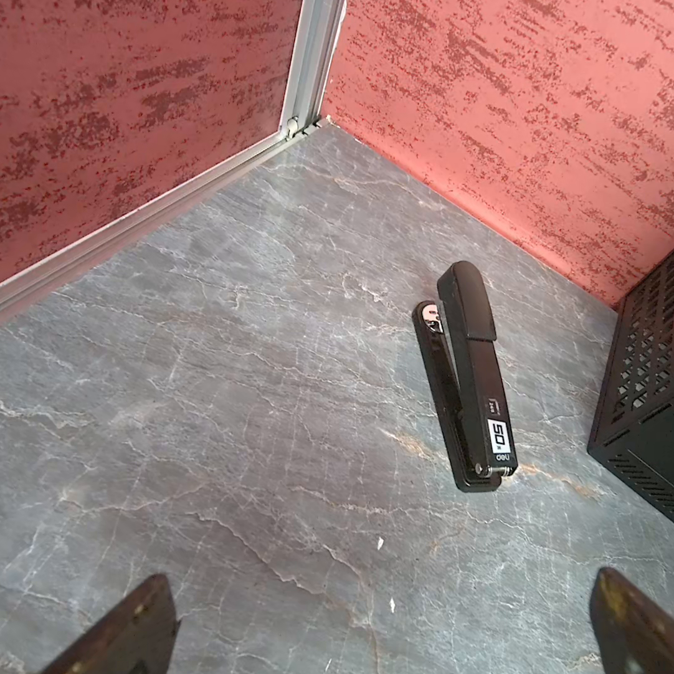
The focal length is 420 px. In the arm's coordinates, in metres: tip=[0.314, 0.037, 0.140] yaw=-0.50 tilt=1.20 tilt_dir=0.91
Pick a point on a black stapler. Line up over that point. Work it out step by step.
Black stapler: pixel (455, 324)
Spot straight below the gripper: (273, 660)
Gap right in the picture ≈ 0.089 m
Gap up in the picture ≈ 0.182 m
Picture right, in the arm's axes = (cos(yaw), sin(yaw)) = (cos(-0.50), sin(-0.50)) = (0.878, -0.479)
Picture up, in the arm's axes = (-sin(yaw), cos(yaw)) = (0.479, 0.878)
Move = gap right · picture right + gap up · picture up = 0.089 · (0.878, -0.479) + 0.182 · (0.479, 0.878) = (0.165, 0.117) m
New position = tip + move = (0.314, 0.037) + (0.165, 0.117) = (0.479, 0.154) m
Length of the move = √(0.165² + 0.117²) = 0.202 m
Lined up to begin with (within 0.02 m)? 0.202 ≥ 0.02, so no
